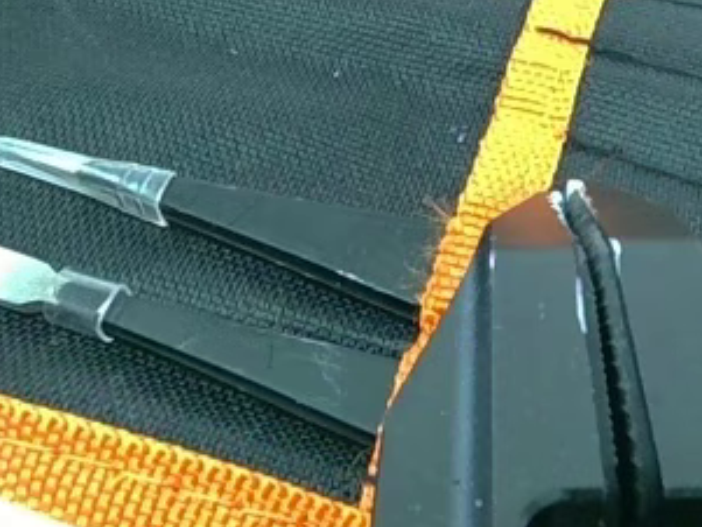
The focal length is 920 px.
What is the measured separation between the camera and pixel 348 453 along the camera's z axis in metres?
0.10

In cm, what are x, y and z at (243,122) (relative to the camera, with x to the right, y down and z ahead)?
(-1.4, -1.9, 12.4)

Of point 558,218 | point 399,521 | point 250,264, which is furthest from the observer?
point 250,264

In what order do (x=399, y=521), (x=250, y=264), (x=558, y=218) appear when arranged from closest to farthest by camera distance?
(x=399, y=521) → (x=558, y=218) → (x=250, y=264)

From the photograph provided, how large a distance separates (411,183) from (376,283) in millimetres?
17

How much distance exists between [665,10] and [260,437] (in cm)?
8.5

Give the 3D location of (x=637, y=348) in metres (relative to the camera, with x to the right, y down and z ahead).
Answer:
(0.020, 0.006, 0.064)

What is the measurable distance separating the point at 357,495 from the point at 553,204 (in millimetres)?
37

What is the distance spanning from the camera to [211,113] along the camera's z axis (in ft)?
0.41

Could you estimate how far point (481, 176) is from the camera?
117mm

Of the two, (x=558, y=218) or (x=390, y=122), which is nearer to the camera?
(x=558, y=218)

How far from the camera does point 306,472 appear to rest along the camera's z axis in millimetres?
102

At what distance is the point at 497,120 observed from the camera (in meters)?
0.12

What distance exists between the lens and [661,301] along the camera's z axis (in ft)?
0.22

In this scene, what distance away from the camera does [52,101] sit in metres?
0.12

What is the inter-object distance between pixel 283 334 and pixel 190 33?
0.05 meters

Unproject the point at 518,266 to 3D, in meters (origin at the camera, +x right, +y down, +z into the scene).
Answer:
(0.014, 0.000, 0.074)

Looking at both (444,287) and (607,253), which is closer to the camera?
(607,253)

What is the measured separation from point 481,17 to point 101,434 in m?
0.08

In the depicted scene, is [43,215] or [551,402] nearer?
[551,402]

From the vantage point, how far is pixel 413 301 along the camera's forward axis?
0.352ft

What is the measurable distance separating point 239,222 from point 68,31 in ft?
0.14

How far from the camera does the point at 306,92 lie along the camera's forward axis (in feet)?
0.42
